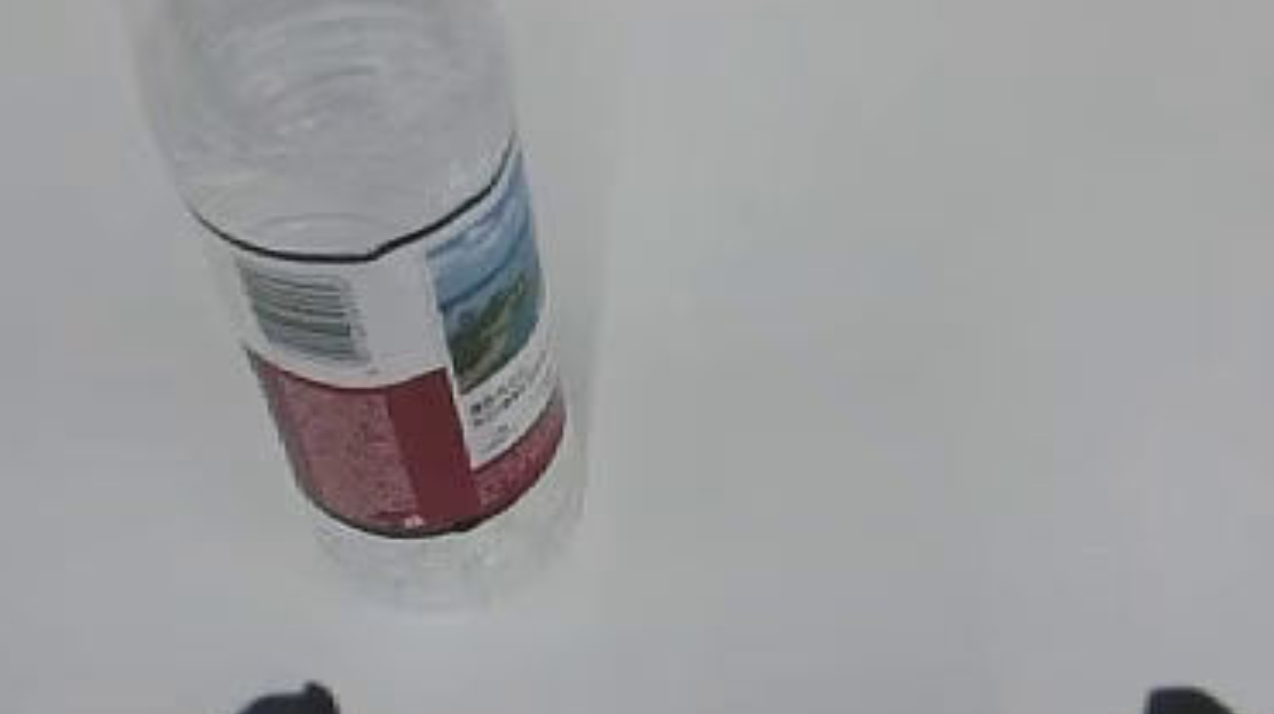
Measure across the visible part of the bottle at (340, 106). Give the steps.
True size ~ 5.9 cm
Endpoints: (162, 151), (506, 65)
Size in pixels = sqrt((506 - 162)**2 + (151 - 65)**2) = 355 px
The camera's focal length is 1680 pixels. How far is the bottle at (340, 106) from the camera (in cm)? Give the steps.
Distance = focal length * true size / size in pixels = 1680 * 5.9 / 355 = 27.9 cm
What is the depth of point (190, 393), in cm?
42.3
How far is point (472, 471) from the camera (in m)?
0.341
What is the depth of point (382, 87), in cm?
27.4
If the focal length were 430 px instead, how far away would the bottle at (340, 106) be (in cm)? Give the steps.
Distance = focal length * true size / size in pixels = 430 * 5.9 / 355 = 7.1 cm
